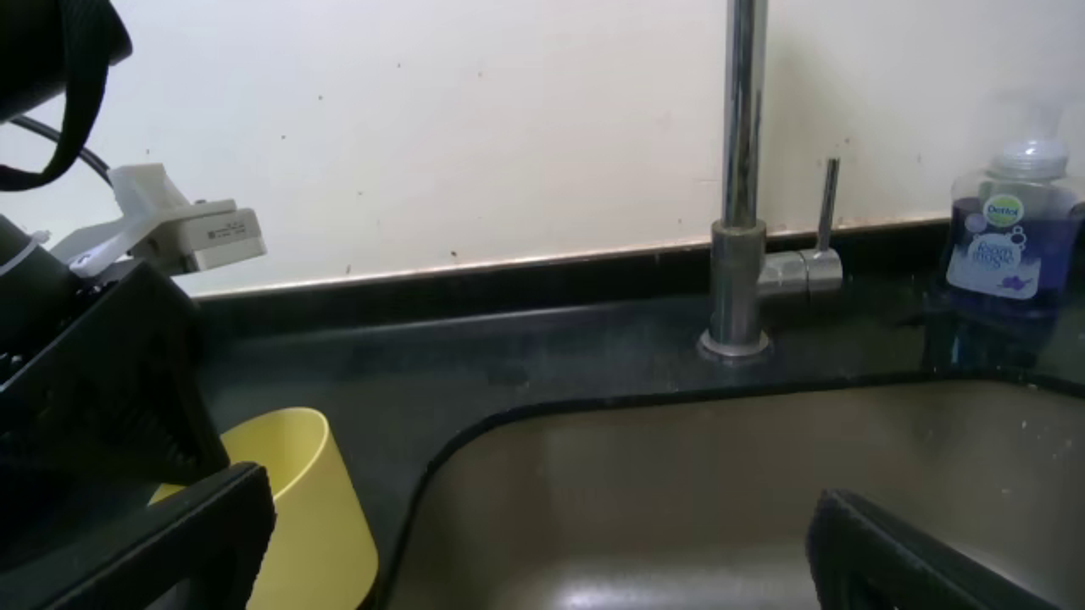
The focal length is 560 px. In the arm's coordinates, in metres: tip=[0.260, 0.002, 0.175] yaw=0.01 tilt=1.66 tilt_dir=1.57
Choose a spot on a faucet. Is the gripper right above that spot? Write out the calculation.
Faucet: at (743, 187)
Spot straight below the gripper: below the image
Error right in the image ≈ 0.103 m
Error up in the image ≈ 0.290 m
Image right, in the arm's axes = (cos(yaw), sin(yaw)) = (cos(0.01), sin(0.01)) = (1.000, 0.010)
Image up, in the arm's axes = (-sin(yaw), cos(yaw)) = (-0.010, 1.000)
Move = error right × image right + error up × image up = 0.103 × (1.000, 0.010) + 0.290 × (-0.010, 1.000) = (0.100, 0.291) m
Goal = tip + move = (0.260, 0.002) + (0.100, 0.291) = (0.360, 0.293) m
Distance to move = √(0.100² + 0.291²) = 0.308 m
Lined up (within 0.02 m)? 0.308 ≥ 0.02, so no
